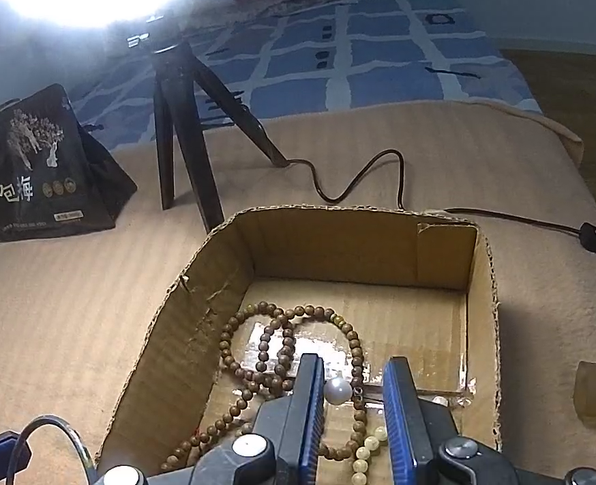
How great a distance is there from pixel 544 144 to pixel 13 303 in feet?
1.924

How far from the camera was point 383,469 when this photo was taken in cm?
19.6

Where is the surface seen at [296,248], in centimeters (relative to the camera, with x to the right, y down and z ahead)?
(-0.1, 0.4, 28.5)

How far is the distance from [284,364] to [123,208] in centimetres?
28.8

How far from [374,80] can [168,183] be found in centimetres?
32.7

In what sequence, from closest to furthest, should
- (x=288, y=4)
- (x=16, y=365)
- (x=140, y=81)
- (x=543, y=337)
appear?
(x=543, y=337) → (x=16, y=365) → (x=140, y=81) → (x=288, y=4)

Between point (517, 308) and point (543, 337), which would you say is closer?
point (543, 337)

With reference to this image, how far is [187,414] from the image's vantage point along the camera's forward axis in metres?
0.234

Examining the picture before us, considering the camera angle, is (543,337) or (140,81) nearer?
(543,337)

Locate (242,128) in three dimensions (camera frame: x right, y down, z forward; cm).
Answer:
(-5.3, -10.6, 38.2)

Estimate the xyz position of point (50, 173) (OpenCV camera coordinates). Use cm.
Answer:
(-27.0, -7.5, 39.4)

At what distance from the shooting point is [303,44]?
2.423ft

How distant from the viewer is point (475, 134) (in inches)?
15.88

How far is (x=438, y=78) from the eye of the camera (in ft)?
1.750

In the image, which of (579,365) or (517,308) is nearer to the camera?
(579,365)

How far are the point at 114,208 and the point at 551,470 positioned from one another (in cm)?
44.5

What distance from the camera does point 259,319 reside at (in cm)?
28.1

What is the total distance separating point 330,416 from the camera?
0.226 m

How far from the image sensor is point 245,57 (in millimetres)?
753

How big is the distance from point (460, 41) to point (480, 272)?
59.4cm

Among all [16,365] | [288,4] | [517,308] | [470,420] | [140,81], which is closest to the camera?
[470,420]

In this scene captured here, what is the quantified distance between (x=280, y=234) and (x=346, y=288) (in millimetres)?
58

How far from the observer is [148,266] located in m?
0.362
